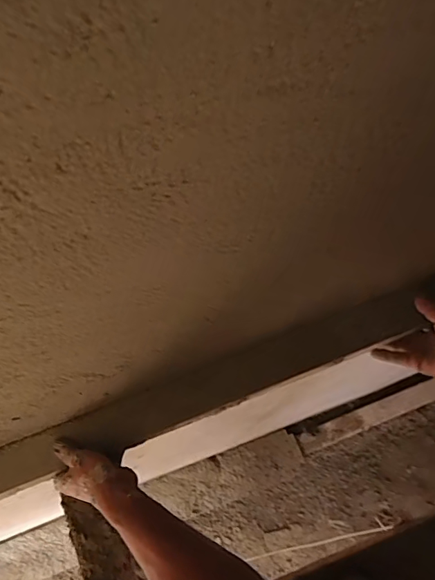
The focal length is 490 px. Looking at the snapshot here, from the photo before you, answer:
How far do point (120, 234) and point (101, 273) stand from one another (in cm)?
3.8

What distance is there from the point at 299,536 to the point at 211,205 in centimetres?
243.1

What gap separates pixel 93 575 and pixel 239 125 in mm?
596

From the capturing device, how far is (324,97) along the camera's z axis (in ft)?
0.86

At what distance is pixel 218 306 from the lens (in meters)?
0.46

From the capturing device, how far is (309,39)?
0.741ft

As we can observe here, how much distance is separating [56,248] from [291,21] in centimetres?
14.2

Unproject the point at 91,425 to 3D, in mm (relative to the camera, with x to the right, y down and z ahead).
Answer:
(-160, 173, 577)

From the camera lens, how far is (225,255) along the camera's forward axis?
36.5cm

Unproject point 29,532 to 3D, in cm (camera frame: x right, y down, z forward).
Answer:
(-93.6, 120.3, 212.5)

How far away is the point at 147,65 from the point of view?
19.5 centimetres

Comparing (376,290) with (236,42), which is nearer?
(236,42)

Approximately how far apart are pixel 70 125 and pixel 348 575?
0.59m

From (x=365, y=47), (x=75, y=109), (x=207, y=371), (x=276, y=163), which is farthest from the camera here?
(x=207, y=371)

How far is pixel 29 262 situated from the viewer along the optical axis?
0.26 metres

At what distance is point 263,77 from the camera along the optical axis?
0.23 metres

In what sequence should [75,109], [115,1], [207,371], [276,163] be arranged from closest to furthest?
[115,1] < [75,109] < [276,163] < [207,371]

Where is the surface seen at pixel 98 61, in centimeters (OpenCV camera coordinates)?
(-4.2, -7.3, 18.4)

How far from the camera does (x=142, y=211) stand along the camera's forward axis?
0.27m

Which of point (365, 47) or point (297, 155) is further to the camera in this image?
point (297, 155)

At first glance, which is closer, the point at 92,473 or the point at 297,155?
the point at 297,155

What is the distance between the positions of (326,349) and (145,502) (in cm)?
31.2

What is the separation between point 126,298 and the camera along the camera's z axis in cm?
35.3
